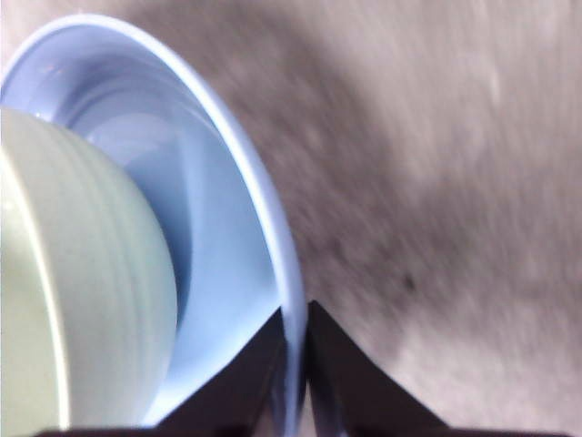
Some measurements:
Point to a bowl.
(x=83, y=274)
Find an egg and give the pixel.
Not in this picture.
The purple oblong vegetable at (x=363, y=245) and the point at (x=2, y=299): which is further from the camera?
Can't see any purple oblong vegetable.
